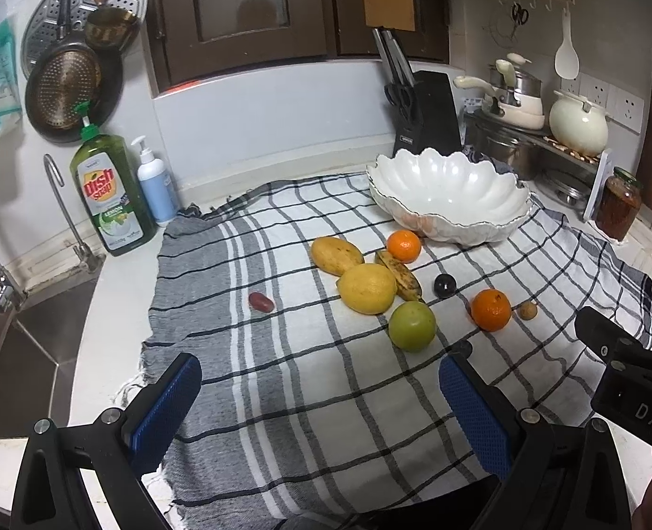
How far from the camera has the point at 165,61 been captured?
1.393 ft

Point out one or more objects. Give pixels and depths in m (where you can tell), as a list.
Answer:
- sink [28, 367]
- big yellow citrus [367, 288]: 0.290 m
- dark plum [444, 286]: 0.319 m
- knife block [427, 111]: 0.525 m
- pump bottle [157, 184]: 0.458 m
- spotted banana [400, 273]: 0.331 m

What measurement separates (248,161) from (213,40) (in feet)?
0.96

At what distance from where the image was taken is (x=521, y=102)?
48.7 cm

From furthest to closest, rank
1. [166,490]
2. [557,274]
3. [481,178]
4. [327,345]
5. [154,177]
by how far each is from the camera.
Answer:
[481,178] > [154,177] > [557,274] > [327,345] > [166,490]

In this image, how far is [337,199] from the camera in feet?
1.75

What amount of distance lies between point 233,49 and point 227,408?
628 millimetres

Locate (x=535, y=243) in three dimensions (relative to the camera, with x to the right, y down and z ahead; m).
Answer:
(0.355, -0.038, 0.395)

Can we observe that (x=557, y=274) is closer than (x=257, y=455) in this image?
No

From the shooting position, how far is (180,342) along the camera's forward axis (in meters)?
0.29

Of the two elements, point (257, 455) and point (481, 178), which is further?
point (481, 178)

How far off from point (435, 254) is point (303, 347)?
0.755 feet

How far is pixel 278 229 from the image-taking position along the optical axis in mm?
467

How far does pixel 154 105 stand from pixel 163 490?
602 mm

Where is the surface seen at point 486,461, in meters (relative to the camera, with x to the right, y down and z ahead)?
(0.047, 0.056, 0.060)

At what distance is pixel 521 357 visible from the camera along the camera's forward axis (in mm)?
250

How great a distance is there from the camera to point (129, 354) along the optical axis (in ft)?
0.95

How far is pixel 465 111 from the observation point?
24.49 inches
